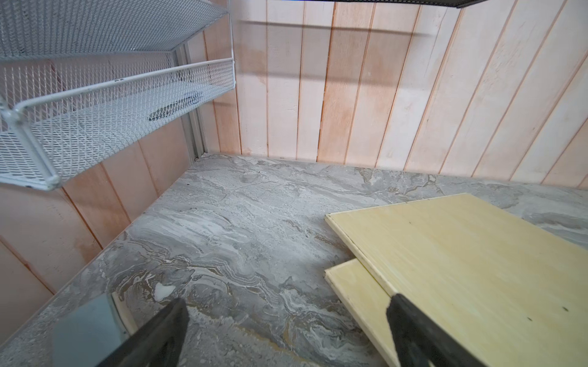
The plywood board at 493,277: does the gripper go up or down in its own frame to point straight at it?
You'd move down.
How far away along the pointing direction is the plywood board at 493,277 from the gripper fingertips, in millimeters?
Roughly 79 millimeters ahead of the tips.
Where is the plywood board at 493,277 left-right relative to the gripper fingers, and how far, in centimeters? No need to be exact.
20 centimeters right, roughly.
